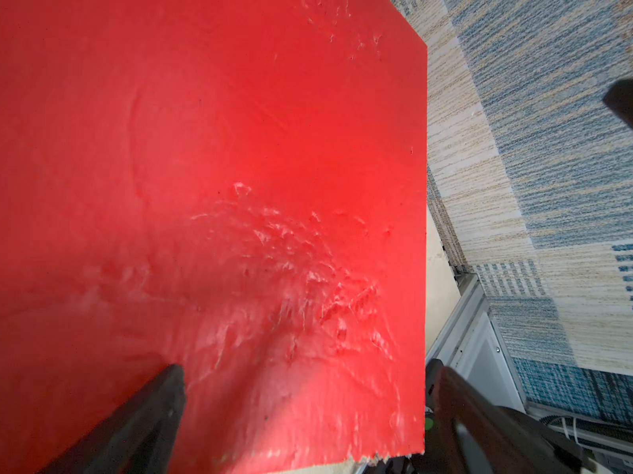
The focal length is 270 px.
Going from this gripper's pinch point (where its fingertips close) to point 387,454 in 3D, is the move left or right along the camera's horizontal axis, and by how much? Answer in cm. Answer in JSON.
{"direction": "right", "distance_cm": 4.1}

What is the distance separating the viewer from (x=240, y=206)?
120 millimetres

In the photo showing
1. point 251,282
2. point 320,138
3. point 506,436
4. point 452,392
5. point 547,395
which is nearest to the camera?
point 506,436

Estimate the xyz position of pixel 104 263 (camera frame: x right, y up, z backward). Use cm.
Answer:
(-7.0, -0.8, -8.7)

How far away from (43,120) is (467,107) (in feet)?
1.69

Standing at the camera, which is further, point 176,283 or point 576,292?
point 576,292

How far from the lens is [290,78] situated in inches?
5.92

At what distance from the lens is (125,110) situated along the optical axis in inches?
3.83

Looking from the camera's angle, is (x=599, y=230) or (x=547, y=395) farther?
(x=547, y=395)

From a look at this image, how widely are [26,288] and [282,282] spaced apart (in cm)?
8.4

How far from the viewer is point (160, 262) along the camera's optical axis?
9.7 centimetres

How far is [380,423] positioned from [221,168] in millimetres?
153

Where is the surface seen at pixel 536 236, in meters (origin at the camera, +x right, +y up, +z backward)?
(0.355, 0.002, -0.436)

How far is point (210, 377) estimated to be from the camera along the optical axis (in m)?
0.10

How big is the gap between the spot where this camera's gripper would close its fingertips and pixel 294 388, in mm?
31

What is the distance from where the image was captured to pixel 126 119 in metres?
0.10

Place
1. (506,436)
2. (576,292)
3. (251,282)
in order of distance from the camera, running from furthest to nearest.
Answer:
(576,292) → (251,282) → (506,436)

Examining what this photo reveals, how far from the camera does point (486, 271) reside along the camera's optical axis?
51.4cm

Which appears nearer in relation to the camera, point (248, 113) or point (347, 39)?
point (248, 113)

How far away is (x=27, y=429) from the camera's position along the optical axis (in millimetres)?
74

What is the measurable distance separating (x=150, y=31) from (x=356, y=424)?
196 millimetres

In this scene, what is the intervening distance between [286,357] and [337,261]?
0.05 m

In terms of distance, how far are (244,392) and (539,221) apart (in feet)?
1.65

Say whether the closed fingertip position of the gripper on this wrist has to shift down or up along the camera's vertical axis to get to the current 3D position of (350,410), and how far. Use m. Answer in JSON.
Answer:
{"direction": "down", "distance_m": 0.036}

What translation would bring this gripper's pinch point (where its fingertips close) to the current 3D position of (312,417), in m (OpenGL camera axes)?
(0.000, -0.031, -0.030)

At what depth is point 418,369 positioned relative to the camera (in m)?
0.18

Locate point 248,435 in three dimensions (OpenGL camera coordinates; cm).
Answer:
(-2.7, -7.4, -10.8)
